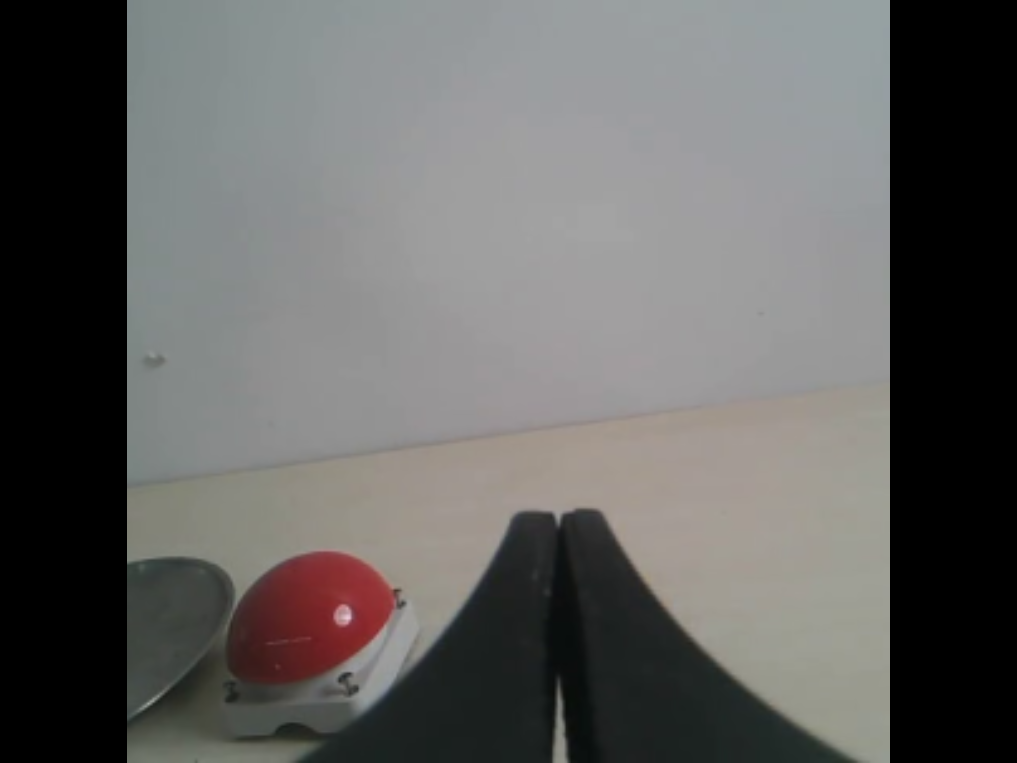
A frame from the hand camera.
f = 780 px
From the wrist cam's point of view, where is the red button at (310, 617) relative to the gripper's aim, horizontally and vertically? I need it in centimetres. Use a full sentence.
Move 12 cm to the left and 20 cm down to align with the red button at (310, 617).

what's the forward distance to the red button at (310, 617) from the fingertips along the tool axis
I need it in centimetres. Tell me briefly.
About 23 cm, forward only.

